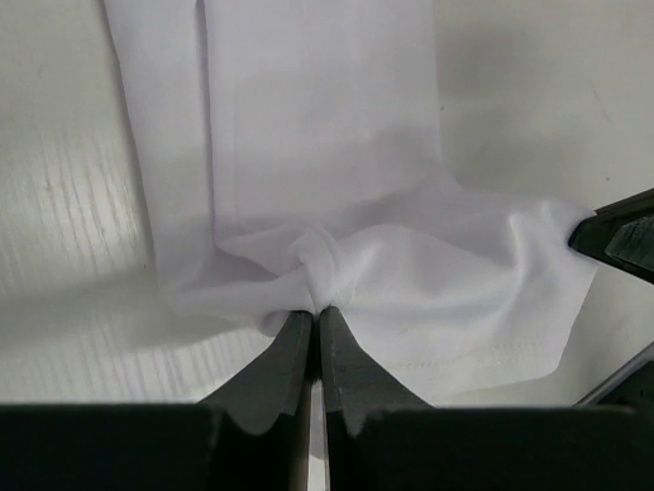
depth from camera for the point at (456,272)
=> approx. 17.8 centimeters
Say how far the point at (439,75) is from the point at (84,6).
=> approx. 19.3 centimeters
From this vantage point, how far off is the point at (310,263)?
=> approx. 14.0 centimeters
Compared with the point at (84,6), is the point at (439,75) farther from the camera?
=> yes
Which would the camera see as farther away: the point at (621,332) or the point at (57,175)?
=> the point at (621,332)
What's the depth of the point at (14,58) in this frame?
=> approx. 17.5 centimeters
